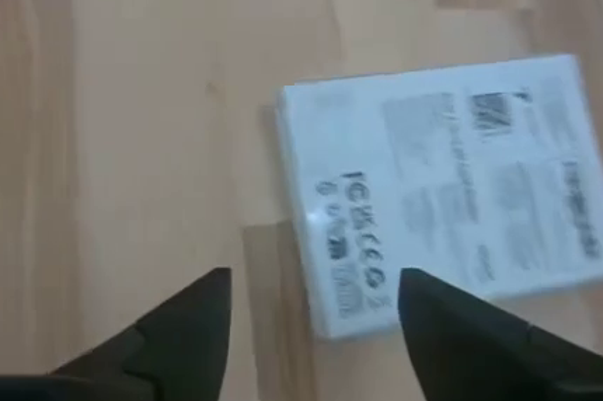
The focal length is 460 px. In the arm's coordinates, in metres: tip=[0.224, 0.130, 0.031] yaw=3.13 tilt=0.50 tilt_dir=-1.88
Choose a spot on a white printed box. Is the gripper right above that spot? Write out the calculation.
White printed box: at (448, 182)
Spot straight below the gripper: (281, 277)
Gap right in the image ≈ 0.059 m
Gap up in the image ≈ 0.034 m
Image right, in the arm's axes = (cos(yaw), sin(yaw)) = (cos(3.13), sin(3.13)) = (-1.000, 0.012)
Image up, in the arm's axes = (-sin(yaw), cos(yaw)) = (-0.012, -1.000)
Move = gap right × image right + gap up × image up = 0.059 × (-1.000, 0.012) + 0.034 × (-0.012, -1.000) = (-0.059, -0.033) m
Target = tip + move = (0.224, 0.130) + (-0.059, -0.033) = (0.165, 0.097) m
Length of the move = √((-0.059)² + (-0.033)²) = 0.068 m
Lined up (within 0.02 m)? 0.068 ≥ 0.02, so no
